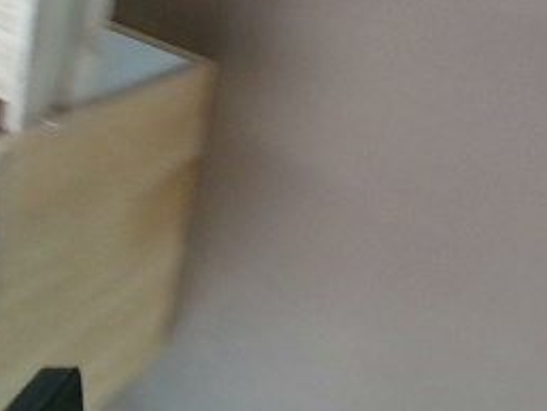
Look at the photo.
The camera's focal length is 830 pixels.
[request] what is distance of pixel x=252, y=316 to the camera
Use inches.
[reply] 25.6 in
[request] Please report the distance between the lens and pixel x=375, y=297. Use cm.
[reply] 59.1 cm
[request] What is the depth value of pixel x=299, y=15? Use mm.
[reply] 536 mm
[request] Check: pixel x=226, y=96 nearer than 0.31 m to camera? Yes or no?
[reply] No
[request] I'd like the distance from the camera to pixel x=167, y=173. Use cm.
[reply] 58.2 cm
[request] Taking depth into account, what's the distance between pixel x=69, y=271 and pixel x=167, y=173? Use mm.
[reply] 100 mm
